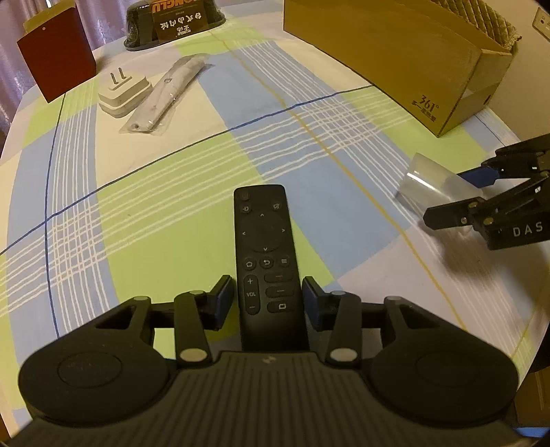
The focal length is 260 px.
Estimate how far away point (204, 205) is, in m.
0.199
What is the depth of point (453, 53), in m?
0.165
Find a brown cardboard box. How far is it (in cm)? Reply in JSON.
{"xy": [419, 52], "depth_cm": 20.1}
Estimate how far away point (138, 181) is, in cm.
21.0
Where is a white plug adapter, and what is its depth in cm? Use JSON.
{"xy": [121, 95], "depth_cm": 23.7}
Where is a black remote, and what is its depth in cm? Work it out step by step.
Location: (268, 278)
Endpoints: (236, 271), (297, 266)
Apparent size = √((297 − 236)² + (271 − 266)²) = 61 px
Real size ≈ 3.7 cm
Distance from the camera = focal length × real size ÷ apparent size = 260 × 3.7 ÷ 61 = 15.8 cm
